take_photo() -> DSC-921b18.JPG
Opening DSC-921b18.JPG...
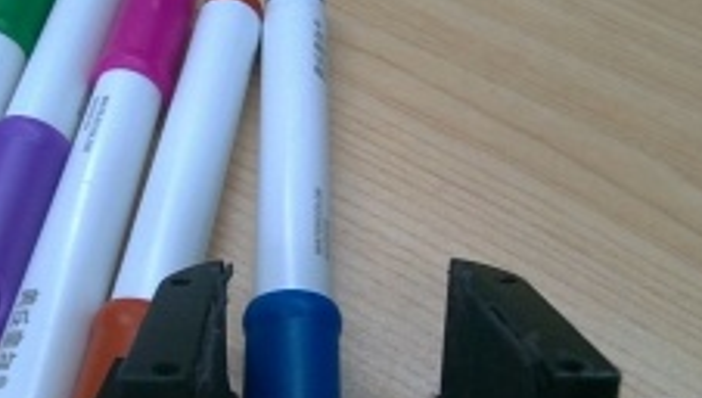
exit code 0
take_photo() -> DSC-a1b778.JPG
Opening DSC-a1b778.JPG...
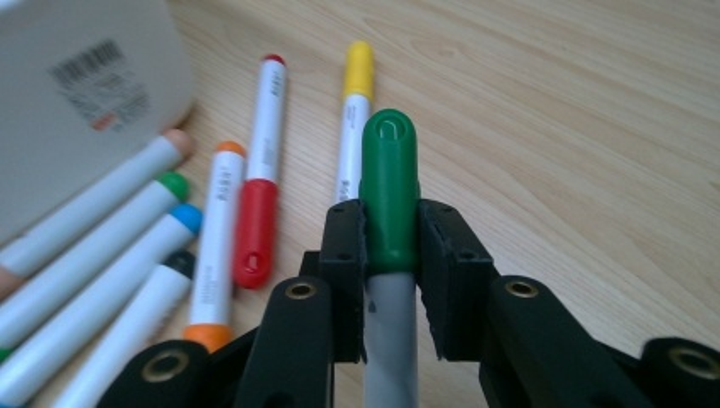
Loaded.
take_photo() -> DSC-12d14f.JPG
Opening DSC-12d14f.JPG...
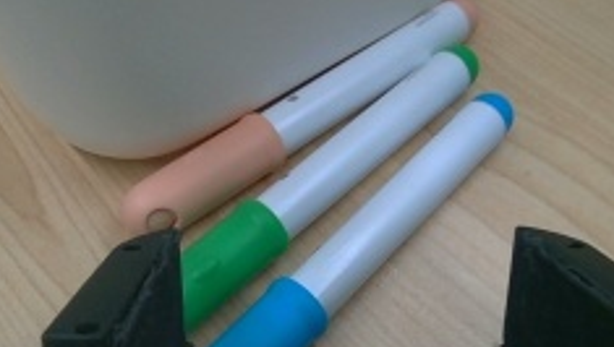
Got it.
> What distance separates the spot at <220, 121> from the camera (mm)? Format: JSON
{"value_mm": 154}
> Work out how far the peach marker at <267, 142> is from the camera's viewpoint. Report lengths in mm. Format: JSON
{"value_mm": 155}
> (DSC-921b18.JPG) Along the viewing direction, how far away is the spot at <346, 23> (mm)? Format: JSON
{"value_mm": 179}
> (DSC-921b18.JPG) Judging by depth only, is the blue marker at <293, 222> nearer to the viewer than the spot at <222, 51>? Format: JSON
{"value": true}
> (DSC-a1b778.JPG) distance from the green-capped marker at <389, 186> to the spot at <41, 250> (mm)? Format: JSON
{"value_mm": 148}
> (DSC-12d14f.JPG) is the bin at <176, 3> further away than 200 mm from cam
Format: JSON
{"value": false}
